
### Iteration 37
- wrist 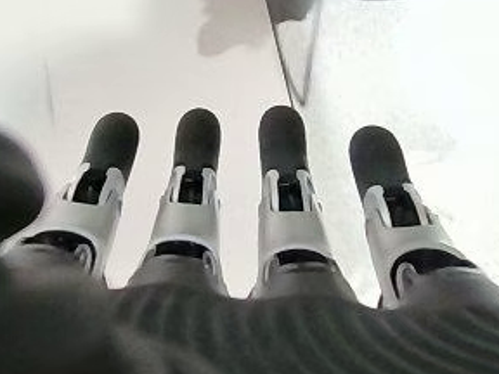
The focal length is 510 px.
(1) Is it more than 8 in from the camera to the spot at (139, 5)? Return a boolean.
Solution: true
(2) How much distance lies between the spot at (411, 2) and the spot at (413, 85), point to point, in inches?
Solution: My estimate is 3.2 in.

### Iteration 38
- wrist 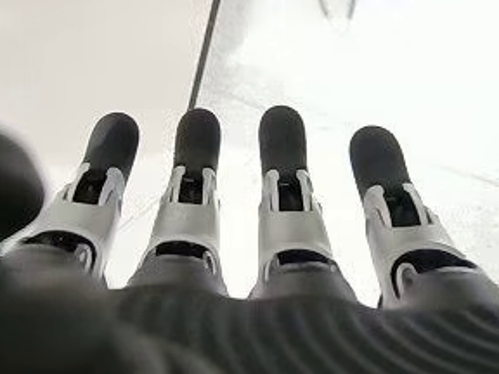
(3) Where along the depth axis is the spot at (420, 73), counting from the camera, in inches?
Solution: The camera is 20.4 in from the spot at (420, 73).
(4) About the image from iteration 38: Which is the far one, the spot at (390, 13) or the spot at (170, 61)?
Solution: The spot at (390, 13), by depth.
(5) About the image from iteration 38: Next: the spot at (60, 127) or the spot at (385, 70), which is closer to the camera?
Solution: The spot at (60, 127) is nearer.
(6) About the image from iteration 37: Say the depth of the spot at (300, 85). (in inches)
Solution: Looks like 21.6 in.
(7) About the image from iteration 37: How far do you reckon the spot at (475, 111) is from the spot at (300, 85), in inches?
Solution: Just about 6.7 in.
